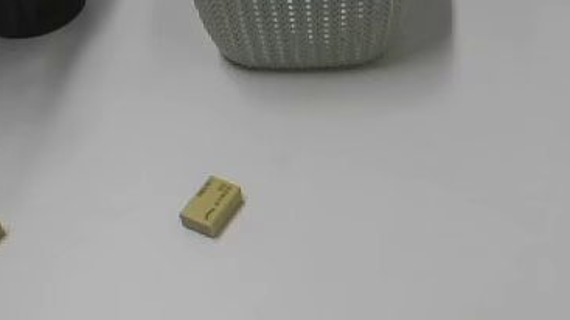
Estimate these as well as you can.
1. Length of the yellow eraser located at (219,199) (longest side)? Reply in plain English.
At full length, the yellow eraser located at (219,199) measures close to 3.2 centimeters.
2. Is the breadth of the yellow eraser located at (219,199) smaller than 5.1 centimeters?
yes
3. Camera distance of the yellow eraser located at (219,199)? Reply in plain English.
The range from the camera to the yellow eraser located at (219,199) is 41.3 centimeters.
